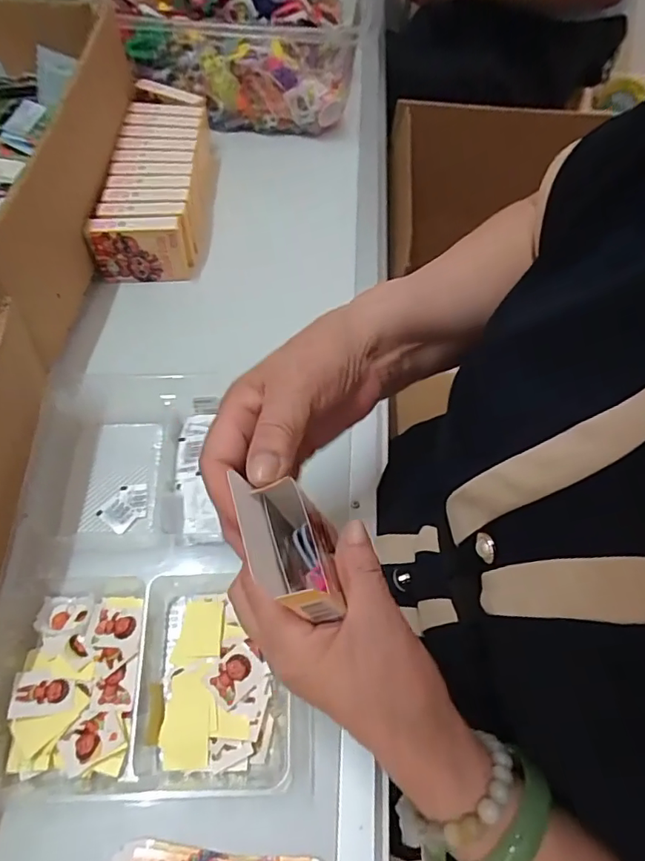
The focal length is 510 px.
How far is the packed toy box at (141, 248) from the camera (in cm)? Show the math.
Edges: (89, 250), (193, 244)
True span ≈ 11.0 cm
Span in the image = √((193 - 89)² + (250 - 244)²) = 104 px
Depth = focal length × true span / span in the image = 510 × 11.0 / 104 = 53.9 cm
